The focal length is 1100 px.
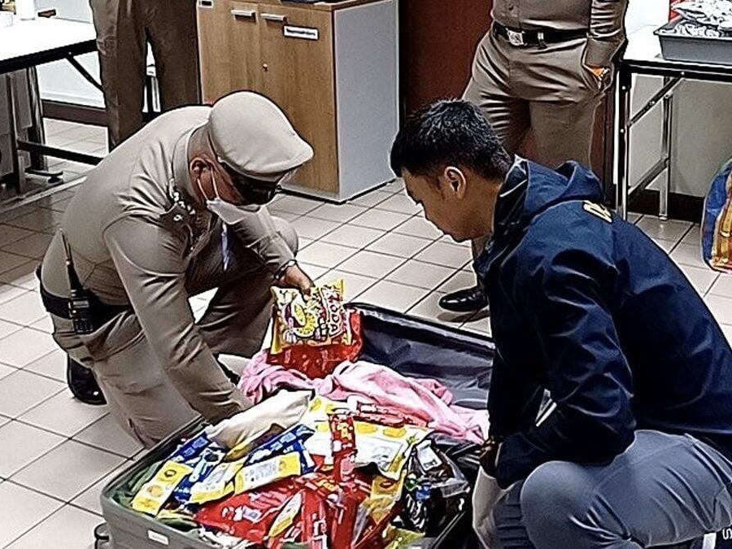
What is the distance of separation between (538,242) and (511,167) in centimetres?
17

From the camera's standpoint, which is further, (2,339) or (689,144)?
(689,144)

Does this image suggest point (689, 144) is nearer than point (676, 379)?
No

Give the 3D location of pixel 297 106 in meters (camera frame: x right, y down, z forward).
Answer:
(-0.27, -0.67, 4.39)

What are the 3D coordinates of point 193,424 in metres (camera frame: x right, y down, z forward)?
(-0.38, 0.33, 2.43)

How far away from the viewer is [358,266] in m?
3.83

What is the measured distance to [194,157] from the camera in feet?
7.52

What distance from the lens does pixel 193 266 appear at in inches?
105

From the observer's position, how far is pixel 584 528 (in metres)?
1.71

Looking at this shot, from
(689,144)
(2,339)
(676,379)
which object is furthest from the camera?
(689,144)

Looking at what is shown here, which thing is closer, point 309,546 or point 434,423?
point 309,546

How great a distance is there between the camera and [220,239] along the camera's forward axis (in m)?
2.72

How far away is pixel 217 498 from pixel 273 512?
124 millimetres

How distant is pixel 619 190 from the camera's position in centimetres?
360

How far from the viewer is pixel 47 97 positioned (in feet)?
19.8

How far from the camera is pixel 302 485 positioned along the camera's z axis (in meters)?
2.11

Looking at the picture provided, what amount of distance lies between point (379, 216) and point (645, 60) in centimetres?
130

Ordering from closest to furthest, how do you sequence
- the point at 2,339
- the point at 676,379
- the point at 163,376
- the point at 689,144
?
1. the point at 676,379
2. the point at 163,376
3. the point at 2,339
4. the point at 689,144

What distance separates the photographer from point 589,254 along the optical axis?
1.61m

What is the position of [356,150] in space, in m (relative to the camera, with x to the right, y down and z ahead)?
(-0.04, -0.50, 4.48)

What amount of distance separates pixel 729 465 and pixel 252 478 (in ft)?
2.93

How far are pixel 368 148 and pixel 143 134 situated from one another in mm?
2112

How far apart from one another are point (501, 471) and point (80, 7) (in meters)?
4.55
